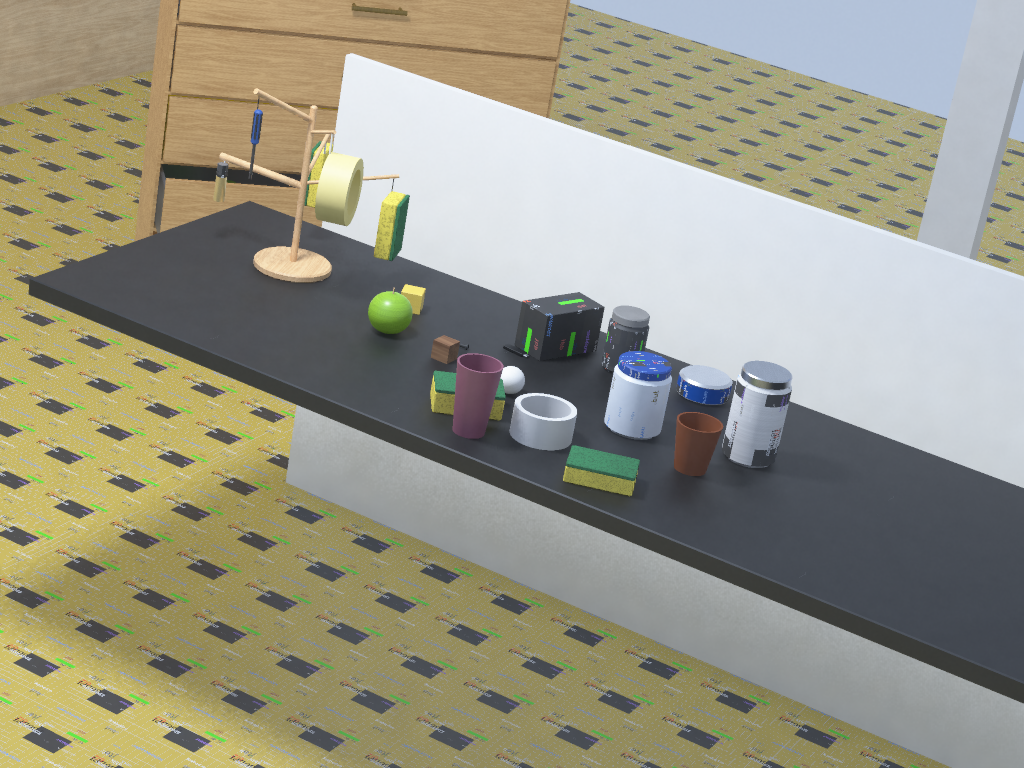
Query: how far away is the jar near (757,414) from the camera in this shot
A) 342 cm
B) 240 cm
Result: A) 342 cm
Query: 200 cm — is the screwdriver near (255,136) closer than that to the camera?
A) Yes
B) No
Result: B) No
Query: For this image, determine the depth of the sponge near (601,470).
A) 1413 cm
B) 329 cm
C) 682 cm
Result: B) 329 cm
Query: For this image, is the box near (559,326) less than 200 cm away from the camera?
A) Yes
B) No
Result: B) No
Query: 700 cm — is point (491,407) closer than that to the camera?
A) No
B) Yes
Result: B) Yes
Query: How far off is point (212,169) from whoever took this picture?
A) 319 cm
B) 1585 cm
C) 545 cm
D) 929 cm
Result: C) 545 cm
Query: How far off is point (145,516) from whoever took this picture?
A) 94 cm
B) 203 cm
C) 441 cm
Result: C) 441 cm
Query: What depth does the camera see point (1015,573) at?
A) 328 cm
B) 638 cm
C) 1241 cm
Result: A) 328 cm
